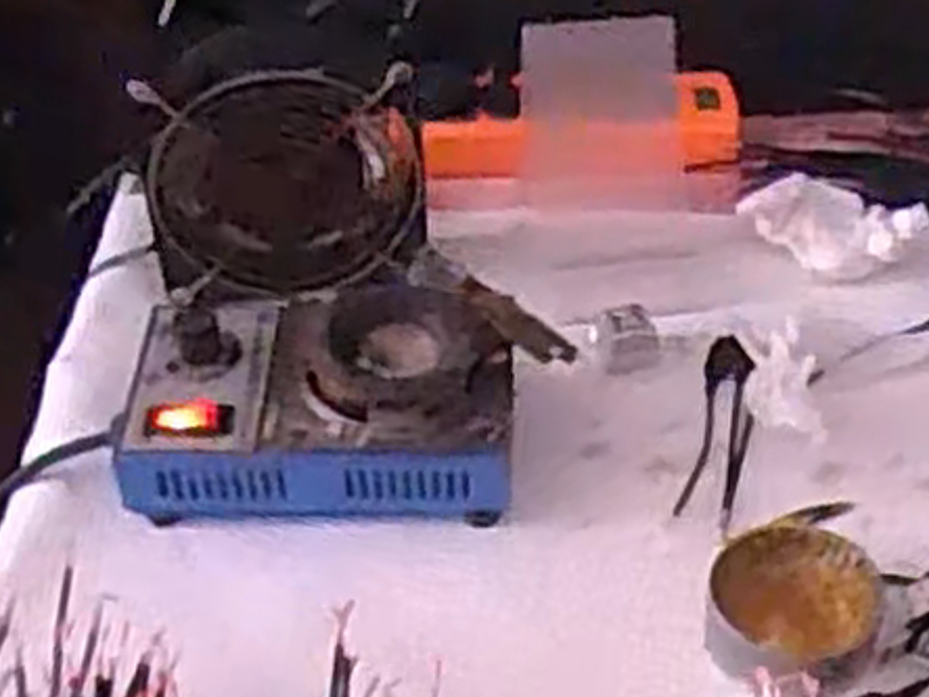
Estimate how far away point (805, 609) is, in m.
0.553
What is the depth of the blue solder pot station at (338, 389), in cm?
60.5
